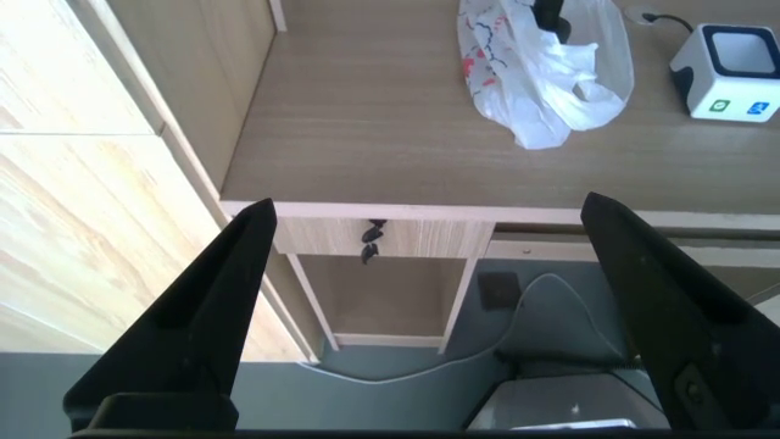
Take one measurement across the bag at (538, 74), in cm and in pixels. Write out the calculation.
Physical size ≈ 20.4 cm
Edges: (464, 74), (633, 74)
Size in pixels = 633 - 464 = 169 px
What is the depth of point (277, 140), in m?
0.48
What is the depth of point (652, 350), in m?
0.10
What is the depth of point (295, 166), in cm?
46.2
